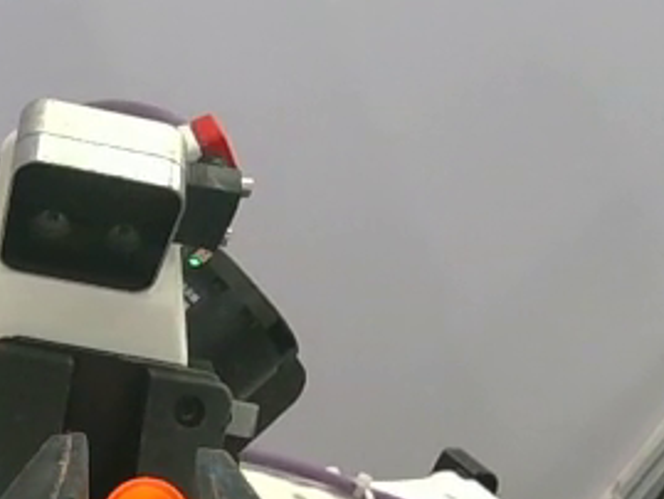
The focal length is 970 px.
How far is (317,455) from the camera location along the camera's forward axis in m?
0.732

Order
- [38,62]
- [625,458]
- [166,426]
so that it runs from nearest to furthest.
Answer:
[166,426] → [38,62] → [625,458]

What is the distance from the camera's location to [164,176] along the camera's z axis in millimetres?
234

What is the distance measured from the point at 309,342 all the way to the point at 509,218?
6.70 inches

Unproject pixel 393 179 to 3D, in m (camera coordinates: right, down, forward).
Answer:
(0.042, -0.050, 0.732)

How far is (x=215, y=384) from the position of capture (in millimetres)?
234

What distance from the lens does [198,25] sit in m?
0.706

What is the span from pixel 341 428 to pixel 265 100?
0.248 metres

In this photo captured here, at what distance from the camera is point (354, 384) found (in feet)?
2.403

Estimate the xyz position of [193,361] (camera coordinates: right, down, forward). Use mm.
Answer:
(-43, 35, 297)

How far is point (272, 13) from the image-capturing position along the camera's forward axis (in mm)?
713

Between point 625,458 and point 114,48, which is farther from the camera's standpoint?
point 625,458

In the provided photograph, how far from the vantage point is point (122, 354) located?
242 millimetres

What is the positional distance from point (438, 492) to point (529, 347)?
294 mm

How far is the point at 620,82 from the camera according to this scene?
2.476 feet

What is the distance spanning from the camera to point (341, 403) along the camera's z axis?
732 mm

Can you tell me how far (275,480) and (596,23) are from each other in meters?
0.466

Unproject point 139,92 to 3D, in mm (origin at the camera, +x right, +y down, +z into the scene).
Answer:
(-139, -113, 700)

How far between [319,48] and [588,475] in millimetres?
378

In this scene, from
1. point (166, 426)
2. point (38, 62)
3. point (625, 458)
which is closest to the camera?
point (166, 426)

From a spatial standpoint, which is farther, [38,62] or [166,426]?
[38,62]

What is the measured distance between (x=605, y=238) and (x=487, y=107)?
0.130 m
